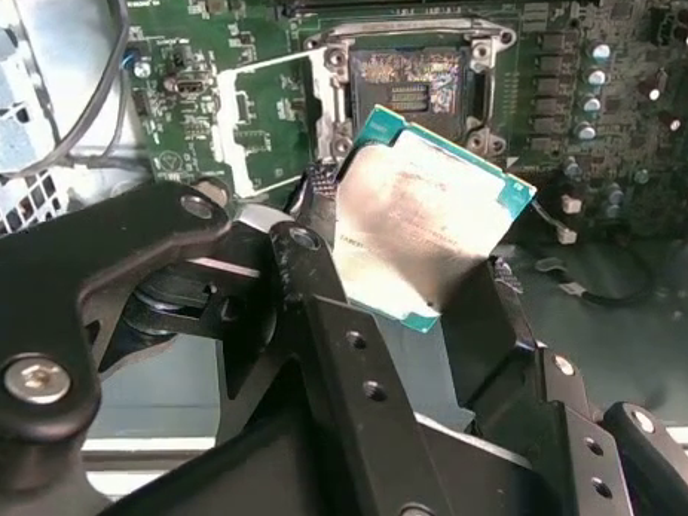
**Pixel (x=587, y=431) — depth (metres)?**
0.094 m.

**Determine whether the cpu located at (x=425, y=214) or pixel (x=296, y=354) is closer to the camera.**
Pixel (x=296, y=354).

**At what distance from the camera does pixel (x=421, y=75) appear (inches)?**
11.6 in.

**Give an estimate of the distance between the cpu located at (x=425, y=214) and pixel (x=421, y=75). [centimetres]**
17.5 cm.

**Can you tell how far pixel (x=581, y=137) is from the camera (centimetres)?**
30.3 cm.

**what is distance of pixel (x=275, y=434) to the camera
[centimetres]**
7.3 cm.

